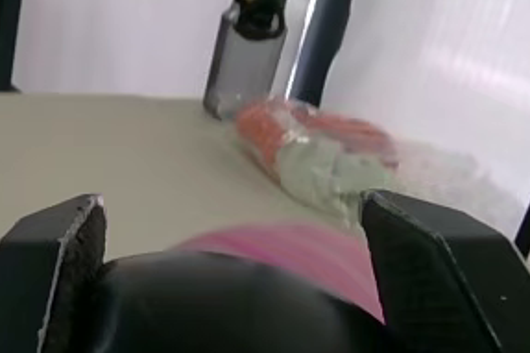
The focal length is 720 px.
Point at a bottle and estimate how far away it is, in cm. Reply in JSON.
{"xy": [250, 39], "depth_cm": 91.8}
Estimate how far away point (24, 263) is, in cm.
7.2
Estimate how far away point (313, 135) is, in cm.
77.0
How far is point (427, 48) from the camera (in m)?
1.001
